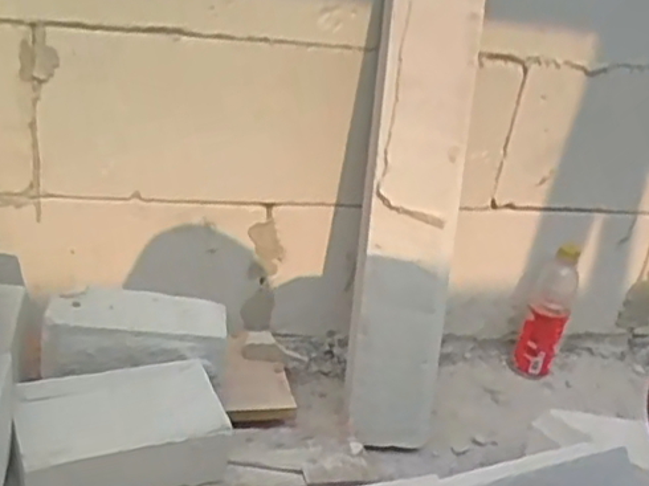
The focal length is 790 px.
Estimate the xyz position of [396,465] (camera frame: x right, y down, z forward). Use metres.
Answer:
(0.086, 0.267, 0.940)

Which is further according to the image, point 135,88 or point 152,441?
point 135,88

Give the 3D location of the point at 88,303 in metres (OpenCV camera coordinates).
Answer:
(-0.260, 0.066, 0.842)

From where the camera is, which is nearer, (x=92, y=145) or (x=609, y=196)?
(x=92, y=145)

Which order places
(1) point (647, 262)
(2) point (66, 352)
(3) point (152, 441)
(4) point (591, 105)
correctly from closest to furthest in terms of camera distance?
(3) point (152, 441), (2) point (66, 352), (4) point (591, 105), (1) point (647, 262)

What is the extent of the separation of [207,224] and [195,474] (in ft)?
1.221

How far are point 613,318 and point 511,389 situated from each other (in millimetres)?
268

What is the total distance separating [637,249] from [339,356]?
503 mm

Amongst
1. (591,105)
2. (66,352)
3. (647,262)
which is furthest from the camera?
(647,262)

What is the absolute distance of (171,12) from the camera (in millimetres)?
908

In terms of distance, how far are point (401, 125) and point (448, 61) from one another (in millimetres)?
89

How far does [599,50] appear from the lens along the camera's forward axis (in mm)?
1130

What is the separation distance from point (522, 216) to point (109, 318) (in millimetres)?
638

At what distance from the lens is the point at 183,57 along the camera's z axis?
3.049 feet

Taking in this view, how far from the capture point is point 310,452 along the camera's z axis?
862 millimetres

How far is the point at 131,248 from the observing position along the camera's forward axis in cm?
100.0

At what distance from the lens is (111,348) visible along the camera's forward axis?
0.810 meters

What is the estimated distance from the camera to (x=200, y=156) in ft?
3.389

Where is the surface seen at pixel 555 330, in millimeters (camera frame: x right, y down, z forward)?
(322, 125, 1142)

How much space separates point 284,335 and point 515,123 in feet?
1.408

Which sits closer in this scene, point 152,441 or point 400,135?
point 152,441

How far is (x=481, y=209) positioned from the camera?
1.156 metres

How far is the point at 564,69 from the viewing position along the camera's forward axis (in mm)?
1121
